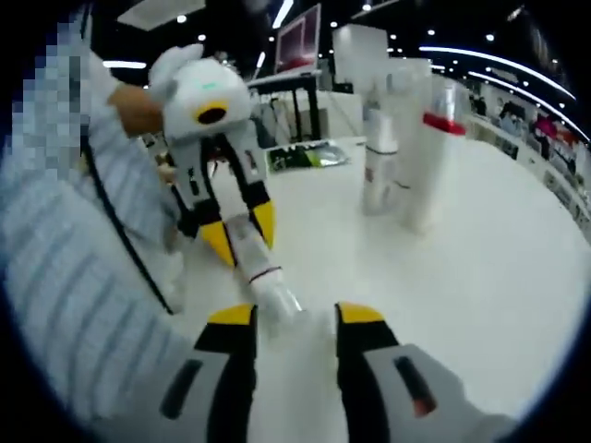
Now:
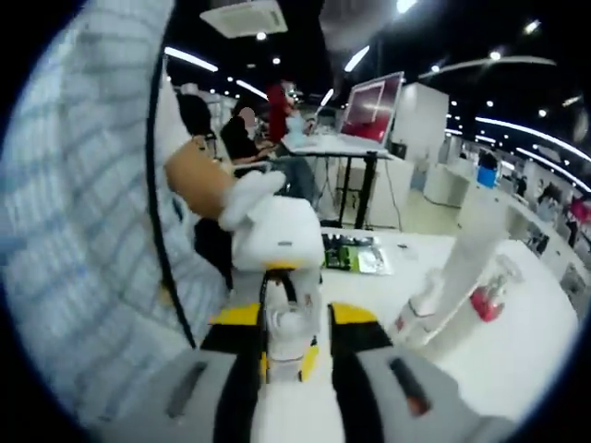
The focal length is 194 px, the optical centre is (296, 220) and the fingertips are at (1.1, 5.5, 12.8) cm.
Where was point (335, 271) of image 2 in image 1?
[296, 169]
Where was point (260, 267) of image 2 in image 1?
[191, 125]
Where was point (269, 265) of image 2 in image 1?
[198, 114]
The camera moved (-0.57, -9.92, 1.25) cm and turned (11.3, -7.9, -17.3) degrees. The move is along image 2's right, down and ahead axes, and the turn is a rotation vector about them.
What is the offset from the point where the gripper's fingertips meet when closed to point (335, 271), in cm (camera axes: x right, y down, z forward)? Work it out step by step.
Same point in image 1: (296, 169)
Lens distortion: too large to triangulate
Estimated depth ≈ 32.2 cm
Right of the camera ≈ 6.7 cm
Down from the camera ≈ 9.0 cm
From the fingertips = (right, down, depth) - fingertips = (6.7, 9.0, 32.2) - (1.1, 5.5, 12.8) = (5.6, 3.5, 19.4) cm
Between the fingers? no
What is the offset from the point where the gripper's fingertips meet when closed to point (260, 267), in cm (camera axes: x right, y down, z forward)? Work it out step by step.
Same point in image 1: (191, 125)
Lens distortion: too large to triangulate
Estimated depth ≈ 13.8 cm
Right of the camera ≈ -2.6 cm
Down from the camera ≈ 3.5 cm
From the fingertips = (right, down, depth) - fingertips = (-2.6, 3.5, 13.8) - (1.1, 5.5, 12.8) = (-3.7, -2.0, 1.0) cm
Between the fingers? no
